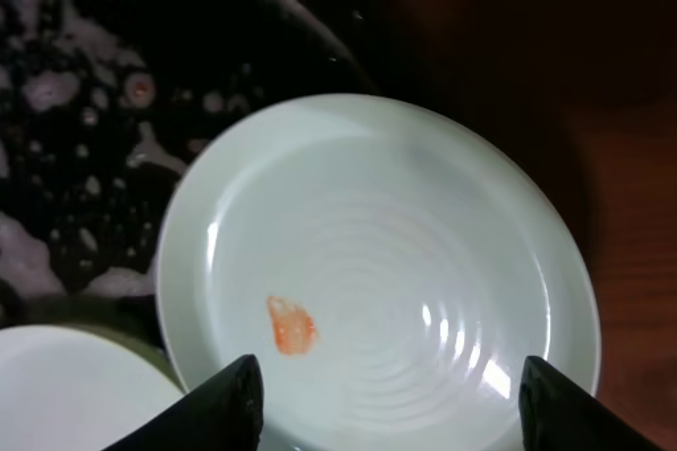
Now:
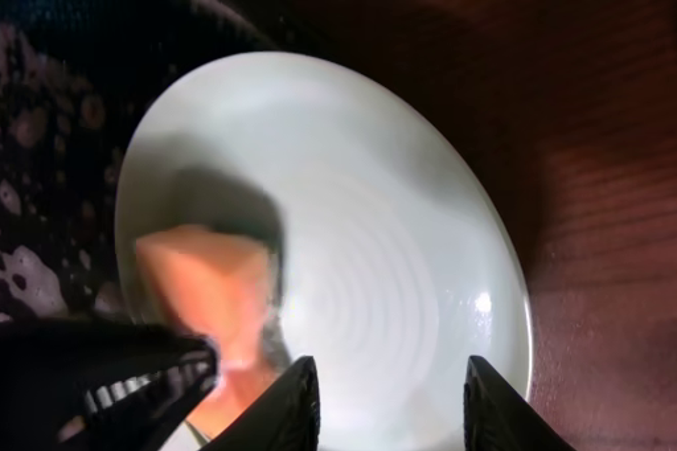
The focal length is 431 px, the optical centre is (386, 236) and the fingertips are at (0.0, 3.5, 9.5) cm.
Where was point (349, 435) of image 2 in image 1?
[367, 445]
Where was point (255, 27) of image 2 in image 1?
[347, 49]
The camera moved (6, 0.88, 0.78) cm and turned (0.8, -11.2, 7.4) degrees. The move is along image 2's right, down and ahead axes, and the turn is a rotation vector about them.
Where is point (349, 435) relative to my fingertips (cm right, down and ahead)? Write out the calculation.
Same point in image 1: (367, 445)
Lens distortion: small
Without the rotation = (367, 445) rotated by (-0.8, 11.2, -7.4) degrees = (480, 451)
Shift in x = 480 - 349 = 131 px
Pixels from centre = 480 - 386 = 94 px
Depth = (focal length · move right - pixels from centre · move ahead) / shift = (431 · 6 - 94 · 0.78) / 131 = (2586 - 73.32) / 131 = 2512.68 / 131 = 19.2 cm
Right of the camera = (x - centre x) · depth / focal length = (349 - 386) · 19.2 / 431 = -1.6 cm
Down from the camera = (y - centre y) · depth / focal length = (435 - 236) · 19.2 / 431 = 8.9 cm
From the fingertips = (right, down, depth) - fingertips = (-1.6, 8.9, 19.2) - (0.0, 3.5, 9.5) = (-1.6, 5.4, 9.7) cm
Is that point where the fingertips would close? no
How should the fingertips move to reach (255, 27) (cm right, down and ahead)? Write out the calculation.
Same point in image 1: (347, 49)
Lens distortion: small
Without the rotation = (347, 49) rotated by (-0.8, 11.2, -7.4) degrees = (408, 58)
Shift in x = 408 - 255 = 153 px
Pixels from centre = 408 - 386 = 22 px
Depth = (focal length · move right - pixels from centre · move ahead) / shift = (431 · 6 - 22 · 0.78) / 153 = (2586 - 17.16) / 153 = 2568.84 / 153 = 16.8 cm
Right of the camera = (x - centre x) · depth / focal length = (255 - 386) · 16.8 / 431 = -5.1 cm
Down from the camera = (y - centre y) · depth / focal length = (27 - 236) · 16.8 / 431 = -8.1 cm
From the fingertips = (right, down, depth) - fingertips = (-5.1, -8.1, 16.8) - (0.0, 3.5, 9.5) = (-5.1, -11.6, 7.3) cm
Is that point where the fingertips would close? no
